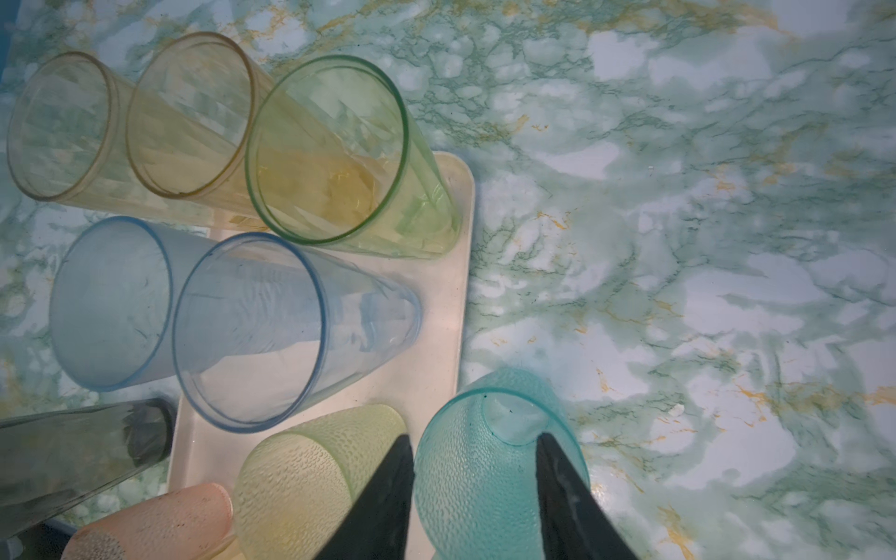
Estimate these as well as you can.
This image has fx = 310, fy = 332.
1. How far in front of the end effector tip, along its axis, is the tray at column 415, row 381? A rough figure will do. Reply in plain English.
136 mm more.
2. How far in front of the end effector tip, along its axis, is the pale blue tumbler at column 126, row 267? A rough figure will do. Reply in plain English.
93 mm more.
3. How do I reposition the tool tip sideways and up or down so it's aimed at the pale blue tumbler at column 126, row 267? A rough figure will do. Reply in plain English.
The move is 190 mm to the left and 13 mm up.
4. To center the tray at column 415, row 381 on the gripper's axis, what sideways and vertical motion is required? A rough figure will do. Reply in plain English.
In the gripper's frame, pointing the fingers straight at the tray at column 415, row 381 calls for a shift of 43 mm to the left and 107 mm down.
